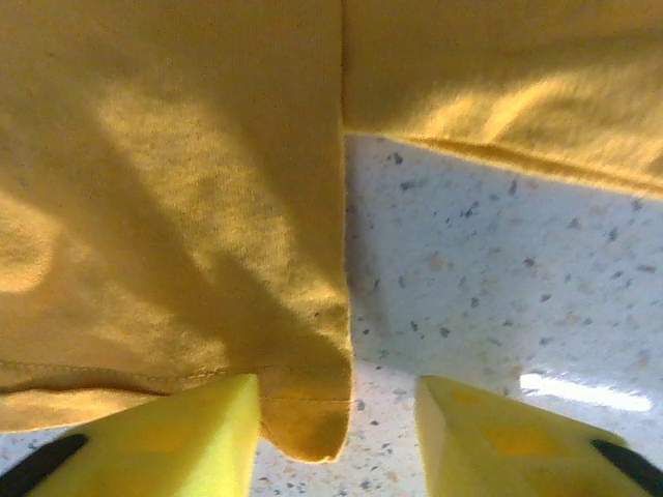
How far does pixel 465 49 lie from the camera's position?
0.071m

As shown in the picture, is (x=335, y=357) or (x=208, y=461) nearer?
(x=208, y=461)

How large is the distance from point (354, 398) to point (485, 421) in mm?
39

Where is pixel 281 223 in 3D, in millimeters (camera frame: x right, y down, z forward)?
(-11, -5, 86)

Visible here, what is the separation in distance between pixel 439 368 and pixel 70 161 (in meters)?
0.096

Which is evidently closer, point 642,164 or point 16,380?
point 642,164

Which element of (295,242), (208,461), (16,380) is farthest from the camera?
(16,380)

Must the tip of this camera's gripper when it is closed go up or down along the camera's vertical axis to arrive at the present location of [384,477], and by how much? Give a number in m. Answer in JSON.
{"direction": "down", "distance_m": 0.027}

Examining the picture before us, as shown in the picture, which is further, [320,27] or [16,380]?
[16,380]

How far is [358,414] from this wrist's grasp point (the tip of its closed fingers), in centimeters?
1.3

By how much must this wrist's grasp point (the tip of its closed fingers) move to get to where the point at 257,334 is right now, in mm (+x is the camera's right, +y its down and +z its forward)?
(-19, -13, 4)

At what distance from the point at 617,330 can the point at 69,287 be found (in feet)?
0.413

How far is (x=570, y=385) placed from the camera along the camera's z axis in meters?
0.088

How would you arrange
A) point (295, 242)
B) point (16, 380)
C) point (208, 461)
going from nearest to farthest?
point (208, 461) < point (295, 242) < point (16, 380)

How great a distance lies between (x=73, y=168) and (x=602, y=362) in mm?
124

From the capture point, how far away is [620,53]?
0.218 feet

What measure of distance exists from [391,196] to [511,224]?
0.081 ft

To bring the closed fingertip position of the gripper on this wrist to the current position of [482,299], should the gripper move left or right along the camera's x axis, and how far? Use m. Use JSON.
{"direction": "right", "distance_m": 0.031}

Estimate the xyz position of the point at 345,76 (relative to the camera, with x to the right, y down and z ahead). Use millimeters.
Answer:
(3, -32, 76)

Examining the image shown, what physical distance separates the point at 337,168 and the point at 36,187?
70mm

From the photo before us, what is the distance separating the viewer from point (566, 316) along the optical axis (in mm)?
84

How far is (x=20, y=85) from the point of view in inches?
3.37

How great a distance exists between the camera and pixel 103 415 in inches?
4.30

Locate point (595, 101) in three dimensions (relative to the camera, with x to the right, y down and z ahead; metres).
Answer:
(0.047, -0.026, 0.071)

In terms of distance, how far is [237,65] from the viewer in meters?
0.078

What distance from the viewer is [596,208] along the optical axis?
0.077 meters

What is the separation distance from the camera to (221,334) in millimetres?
99
